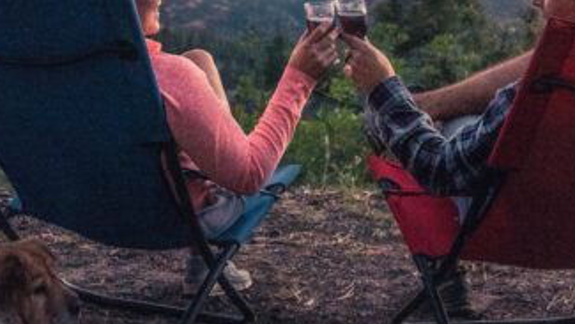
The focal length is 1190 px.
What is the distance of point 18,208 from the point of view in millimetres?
3312

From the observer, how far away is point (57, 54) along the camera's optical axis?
268cm

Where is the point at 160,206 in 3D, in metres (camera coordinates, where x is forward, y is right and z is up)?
(2.98, -0.31, -0.11)

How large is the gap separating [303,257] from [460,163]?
153cm

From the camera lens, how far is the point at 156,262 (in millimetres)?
4222

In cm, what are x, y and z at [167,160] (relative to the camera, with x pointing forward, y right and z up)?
(284, -28, 1)

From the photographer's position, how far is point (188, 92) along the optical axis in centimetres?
288

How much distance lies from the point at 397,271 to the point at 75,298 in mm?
1585

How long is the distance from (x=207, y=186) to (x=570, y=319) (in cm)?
118

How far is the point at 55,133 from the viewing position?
9.51 ft

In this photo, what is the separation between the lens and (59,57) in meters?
2.68

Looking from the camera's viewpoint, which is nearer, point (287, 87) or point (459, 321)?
point (287, 87)

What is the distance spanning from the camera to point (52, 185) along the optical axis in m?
3.08

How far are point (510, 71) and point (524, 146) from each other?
0.59 meters

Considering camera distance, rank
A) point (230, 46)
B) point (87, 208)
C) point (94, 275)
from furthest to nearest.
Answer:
point (230, 46) > point (94, 275) > point (87, 208)

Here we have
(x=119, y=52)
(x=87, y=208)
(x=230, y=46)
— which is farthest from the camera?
(x=230, y=46)

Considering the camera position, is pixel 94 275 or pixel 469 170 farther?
pixel 94 275

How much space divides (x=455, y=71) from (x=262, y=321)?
42.8 feet

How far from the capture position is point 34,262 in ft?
9.03

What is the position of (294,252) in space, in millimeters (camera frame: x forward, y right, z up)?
(4420, 27, -331)

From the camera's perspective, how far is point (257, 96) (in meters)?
15.2

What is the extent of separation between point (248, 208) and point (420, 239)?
0.47m

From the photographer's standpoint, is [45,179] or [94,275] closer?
[45,179]
